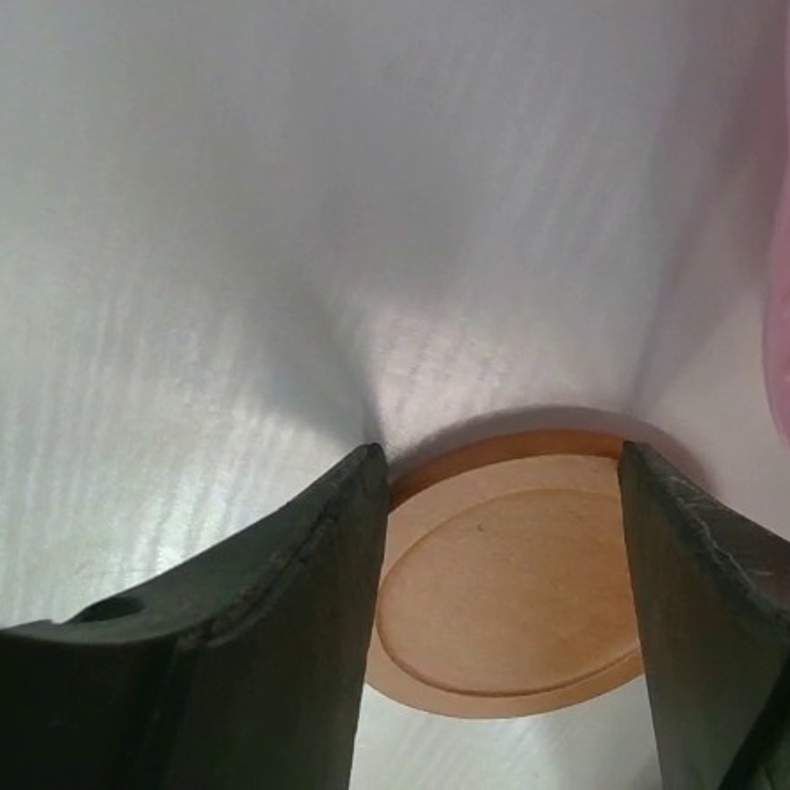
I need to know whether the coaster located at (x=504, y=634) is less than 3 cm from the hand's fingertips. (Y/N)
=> N.
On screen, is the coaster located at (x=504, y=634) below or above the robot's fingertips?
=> Below.
